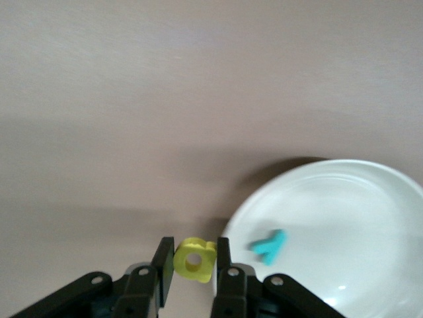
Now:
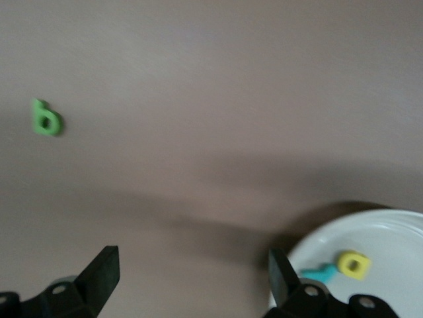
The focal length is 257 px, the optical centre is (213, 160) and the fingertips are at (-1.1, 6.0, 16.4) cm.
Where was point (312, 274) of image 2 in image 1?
[262, 246]
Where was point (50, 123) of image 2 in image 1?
out of view
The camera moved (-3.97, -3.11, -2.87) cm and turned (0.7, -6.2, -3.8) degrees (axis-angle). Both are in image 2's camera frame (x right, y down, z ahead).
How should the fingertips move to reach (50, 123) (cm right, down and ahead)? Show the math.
Same point in image 1: out of view, so can't triangulate
Depth by eye ≈ 24.8 cm
Right of the camera ≈ -15.9 cm
Down from the camera ≈ -3.5 cm
Offset = (right, down, depth) - fingertips = (-15.9, -3.5, 24.8) - (-1.1, 6.0, 16.4) = (-14.8, -9.5, 8.4) cm
Is that point where the fingertips would close? no
